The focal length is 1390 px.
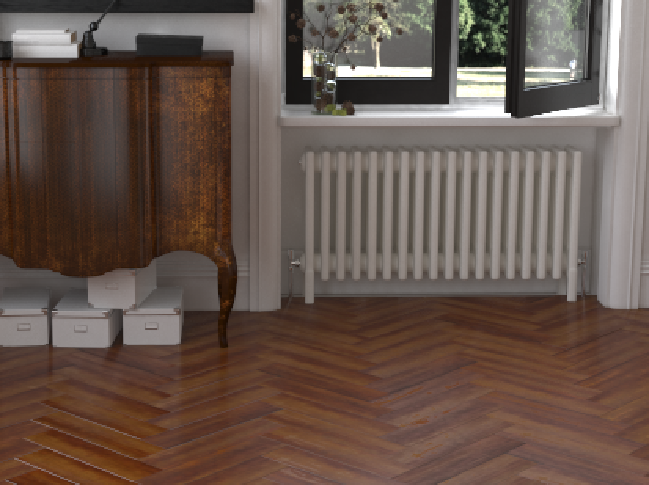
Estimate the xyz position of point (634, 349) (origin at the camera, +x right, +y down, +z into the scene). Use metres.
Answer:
(1.30, 0.45, 5.90)

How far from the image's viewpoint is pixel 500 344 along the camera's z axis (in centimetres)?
595

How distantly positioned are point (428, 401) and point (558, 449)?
636 mm

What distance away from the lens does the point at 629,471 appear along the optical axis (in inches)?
178

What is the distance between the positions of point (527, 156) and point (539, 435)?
1995 millimetres

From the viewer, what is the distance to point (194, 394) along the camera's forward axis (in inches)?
206

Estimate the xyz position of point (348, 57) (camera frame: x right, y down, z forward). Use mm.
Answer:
(109, -869, 6523)

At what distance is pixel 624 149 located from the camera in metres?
6.40

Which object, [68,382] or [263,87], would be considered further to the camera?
[263,87]

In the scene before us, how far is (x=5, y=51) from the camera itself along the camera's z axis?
5.57 metres

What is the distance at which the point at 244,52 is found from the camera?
6.21 meters

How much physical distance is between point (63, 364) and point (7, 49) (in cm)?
129

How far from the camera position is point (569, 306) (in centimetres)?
658

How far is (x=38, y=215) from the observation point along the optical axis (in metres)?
5.60

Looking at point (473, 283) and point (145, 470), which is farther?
point (473, 283)

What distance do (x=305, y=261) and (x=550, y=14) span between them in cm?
159

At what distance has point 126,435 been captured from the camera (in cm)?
480

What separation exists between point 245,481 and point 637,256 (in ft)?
9.12

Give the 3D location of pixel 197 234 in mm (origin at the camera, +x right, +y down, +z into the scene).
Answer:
(-524, -33, 5718)

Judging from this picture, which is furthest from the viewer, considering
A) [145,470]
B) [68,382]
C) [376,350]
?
[376,350]

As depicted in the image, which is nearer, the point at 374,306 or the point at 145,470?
the point at 145,470

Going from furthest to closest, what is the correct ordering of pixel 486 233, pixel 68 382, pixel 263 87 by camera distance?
1. pixel 486 233
2. pixel 263 87
3. pixel 68 382

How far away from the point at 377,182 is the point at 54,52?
1801 millimetres
